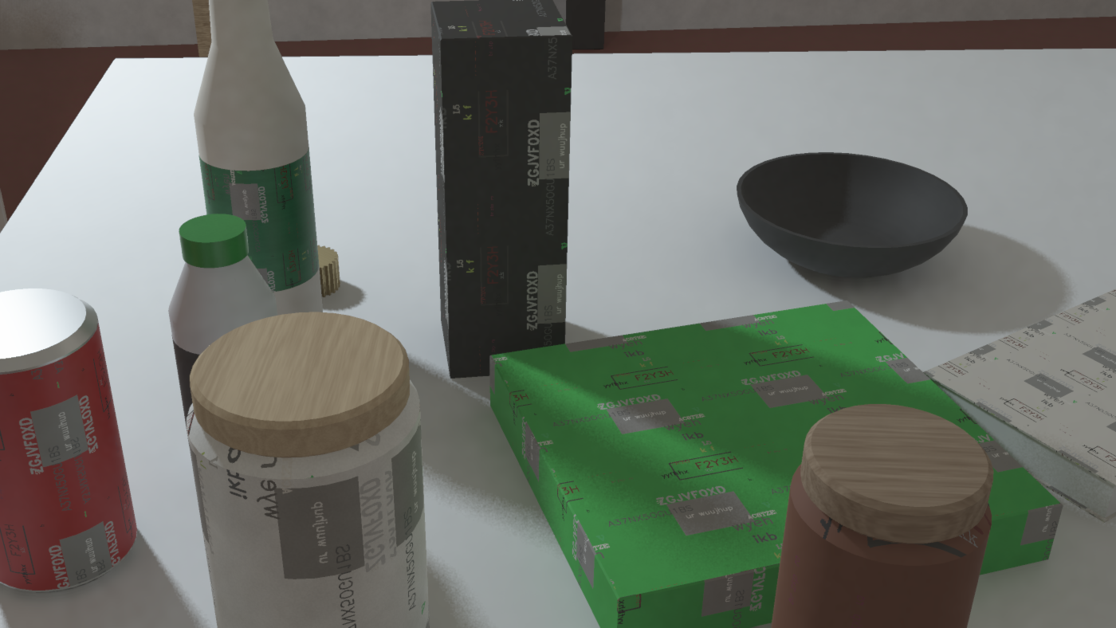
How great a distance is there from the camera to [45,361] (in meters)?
0.51

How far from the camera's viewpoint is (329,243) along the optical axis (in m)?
0.87

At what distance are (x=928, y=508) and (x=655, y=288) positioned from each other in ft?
1.41

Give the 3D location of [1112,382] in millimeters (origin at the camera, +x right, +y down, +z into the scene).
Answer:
(299, 37, 689)

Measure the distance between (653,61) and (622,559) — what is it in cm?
74.9

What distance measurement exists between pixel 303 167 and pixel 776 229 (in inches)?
11.67

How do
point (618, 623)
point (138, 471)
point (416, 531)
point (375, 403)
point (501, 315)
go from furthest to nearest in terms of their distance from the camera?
point (501, 315)
point (138, 471)
point (618, 623)
point (416, 531)
point (375, 403)

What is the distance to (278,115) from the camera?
0.68 m

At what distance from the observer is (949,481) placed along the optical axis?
0.41 m

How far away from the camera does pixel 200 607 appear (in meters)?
0.56

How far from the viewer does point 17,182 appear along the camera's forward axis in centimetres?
294.4

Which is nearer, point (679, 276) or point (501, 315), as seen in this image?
point (501, 315)

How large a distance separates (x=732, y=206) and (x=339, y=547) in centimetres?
54.6

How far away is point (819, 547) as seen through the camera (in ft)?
1.38

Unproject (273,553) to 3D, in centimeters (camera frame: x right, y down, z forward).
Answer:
(-9.9, 8.4, 44.6)

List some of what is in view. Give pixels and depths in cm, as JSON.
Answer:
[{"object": "jar", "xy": [884, 523], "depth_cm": 40.3}, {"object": "box", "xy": [713, 455], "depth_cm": 60.7}]

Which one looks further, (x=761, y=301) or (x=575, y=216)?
(x=575, y=216)

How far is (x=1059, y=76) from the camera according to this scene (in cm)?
119.0
